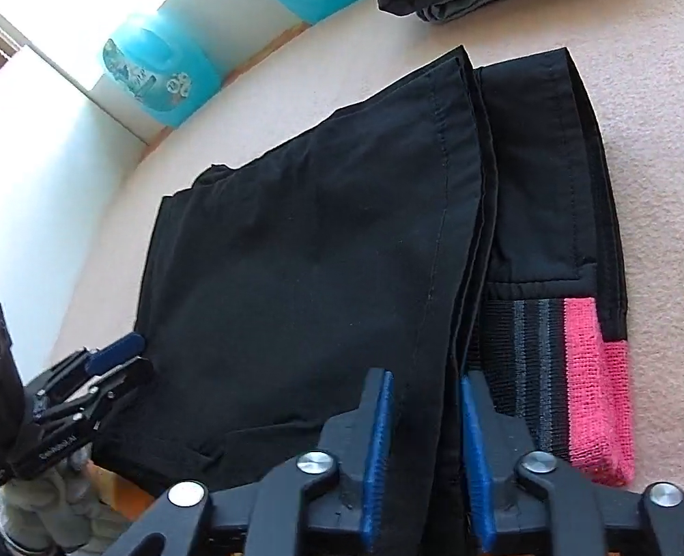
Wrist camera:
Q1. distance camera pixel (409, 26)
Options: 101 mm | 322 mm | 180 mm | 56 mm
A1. 322 mm

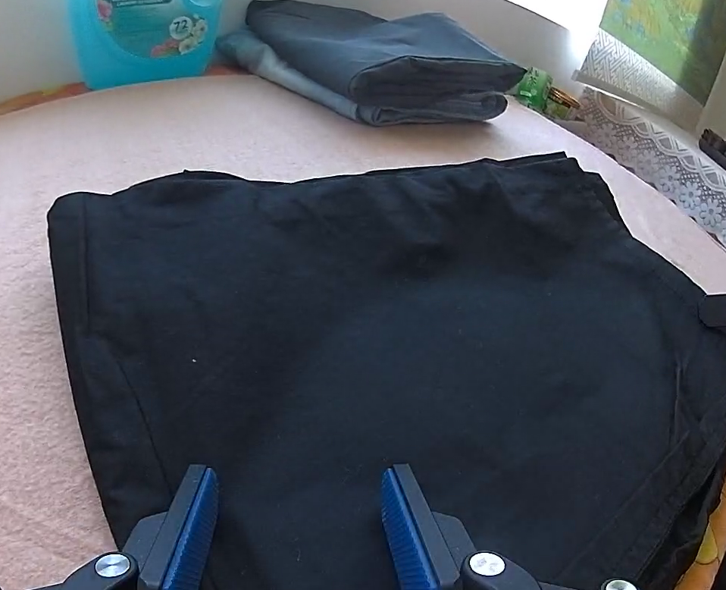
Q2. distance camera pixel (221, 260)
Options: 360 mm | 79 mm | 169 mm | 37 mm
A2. 169 mm

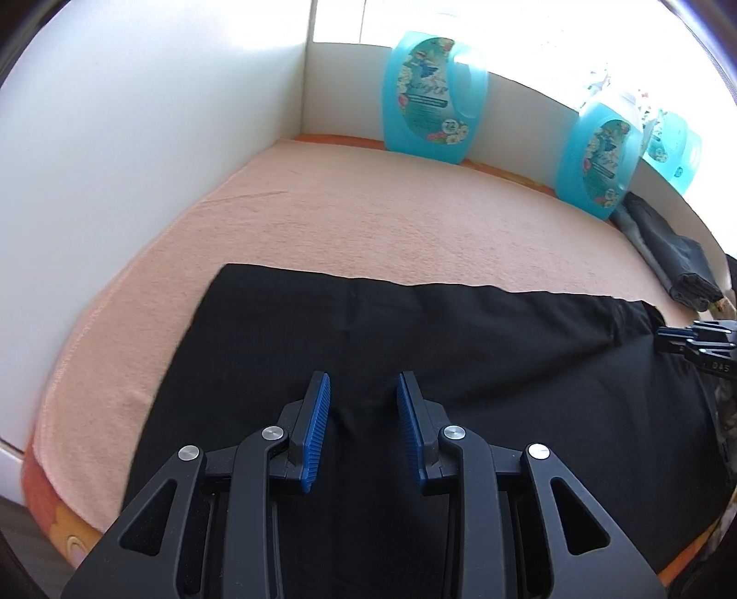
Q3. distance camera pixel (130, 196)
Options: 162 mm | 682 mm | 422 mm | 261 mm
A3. 162 mm

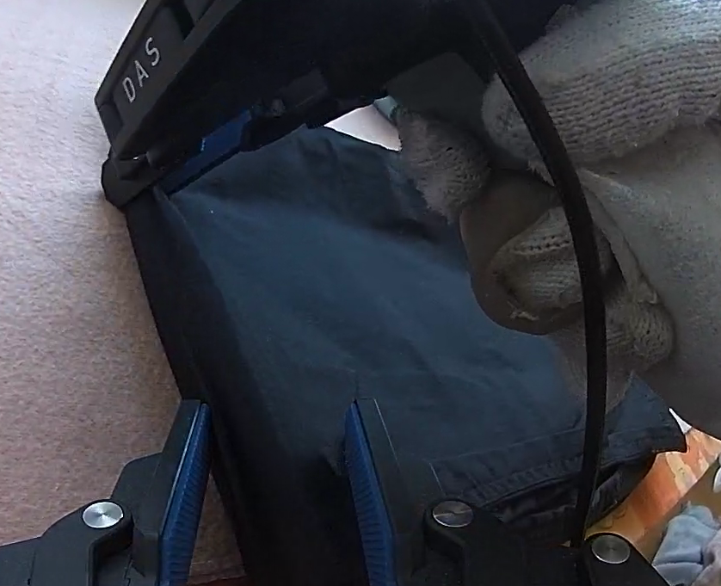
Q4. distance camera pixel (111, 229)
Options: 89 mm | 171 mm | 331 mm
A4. 171 mm

